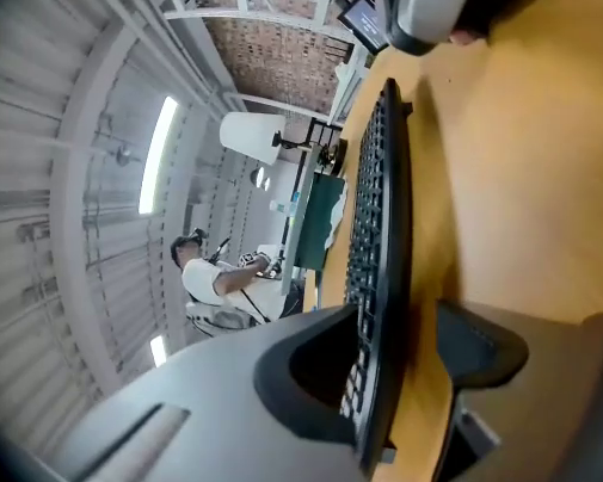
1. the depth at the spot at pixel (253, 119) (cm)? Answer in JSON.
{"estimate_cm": 46.8}
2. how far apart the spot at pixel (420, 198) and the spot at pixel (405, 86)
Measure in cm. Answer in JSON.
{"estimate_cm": 19.4}
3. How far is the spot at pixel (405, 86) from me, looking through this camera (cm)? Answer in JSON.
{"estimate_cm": 17.4}
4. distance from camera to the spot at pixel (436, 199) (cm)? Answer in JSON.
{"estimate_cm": 11.5}
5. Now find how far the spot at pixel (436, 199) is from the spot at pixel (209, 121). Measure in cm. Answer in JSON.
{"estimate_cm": 325.8}
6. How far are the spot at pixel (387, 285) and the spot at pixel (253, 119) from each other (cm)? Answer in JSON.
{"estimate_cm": 56.0}
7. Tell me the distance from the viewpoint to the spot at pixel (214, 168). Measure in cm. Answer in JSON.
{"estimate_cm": 292.6}
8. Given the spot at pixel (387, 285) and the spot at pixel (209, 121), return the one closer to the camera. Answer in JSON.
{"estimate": "spot at pixel (387, 285)"}
